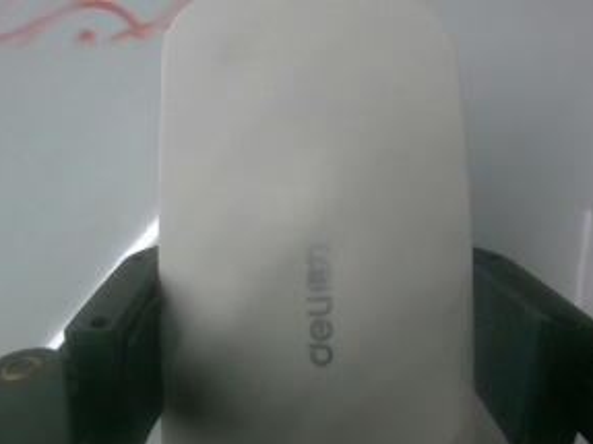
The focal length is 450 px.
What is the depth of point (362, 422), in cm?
8.6
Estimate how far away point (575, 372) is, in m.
0.07
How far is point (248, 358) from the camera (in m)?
0.09
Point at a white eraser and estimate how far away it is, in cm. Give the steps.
Location: (315, 252)
Edges: (162, 247), (470, 247)
Size in the image = 470 - 162 = 308 px
True size: about 6.1 cm
Distance from the camera = focal length * true size / size in the image = 450 * 6.1 / 308 = 8.9 cm
